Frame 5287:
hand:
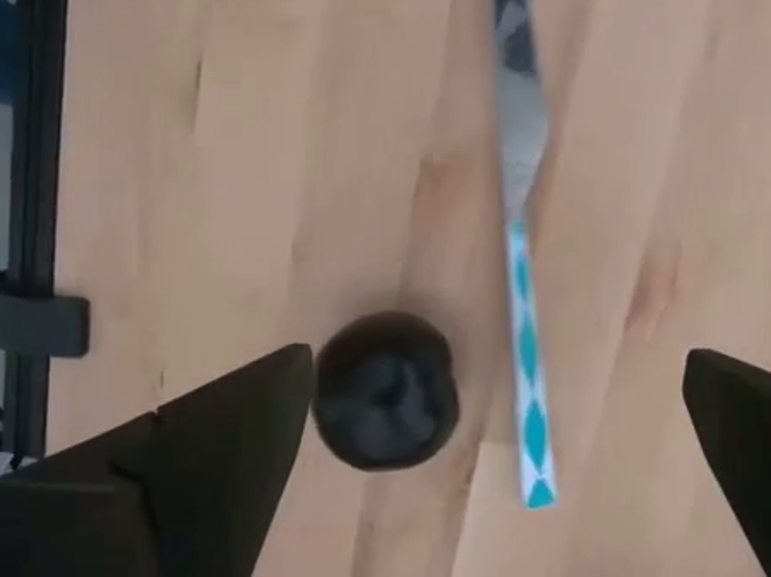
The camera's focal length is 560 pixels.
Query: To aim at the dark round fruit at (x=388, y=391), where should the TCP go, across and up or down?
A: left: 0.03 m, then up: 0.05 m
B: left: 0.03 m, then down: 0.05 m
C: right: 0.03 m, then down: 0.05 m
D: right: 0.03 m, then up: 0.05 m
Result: B
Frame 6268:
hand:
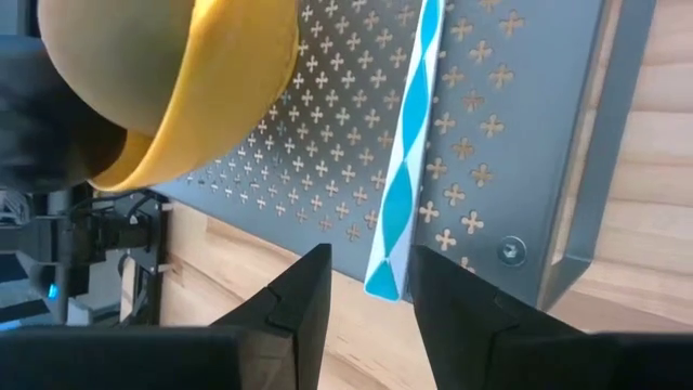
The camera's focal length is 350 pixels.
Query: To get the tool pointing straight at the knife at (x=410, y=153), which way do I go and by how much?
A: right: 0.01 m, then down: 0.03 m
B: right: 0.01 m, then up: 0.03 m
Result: B
